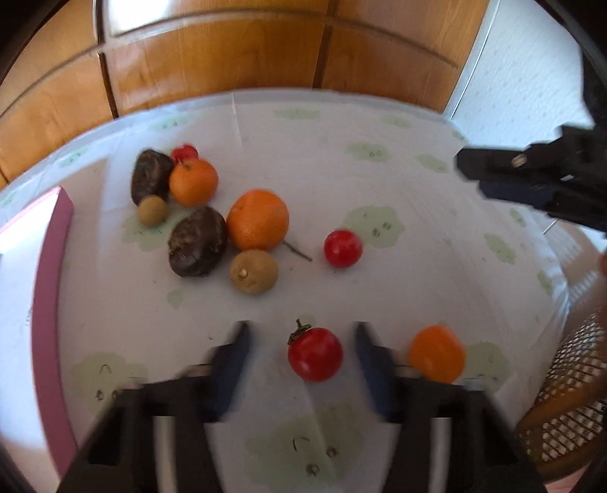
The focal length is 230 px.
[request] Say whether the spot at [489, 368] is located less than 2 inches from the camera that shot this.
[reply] no
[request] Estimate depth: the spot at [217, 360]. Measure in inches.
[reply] ~3.4 inches
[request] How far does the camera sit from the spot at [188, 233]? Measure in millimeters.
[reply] ~125 millimeters
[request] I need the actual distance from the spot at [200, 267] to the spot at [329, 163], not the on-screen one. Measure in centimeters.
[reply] ~17.0 centimeters
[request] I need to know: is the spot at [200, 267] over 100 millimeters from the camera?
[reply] yes
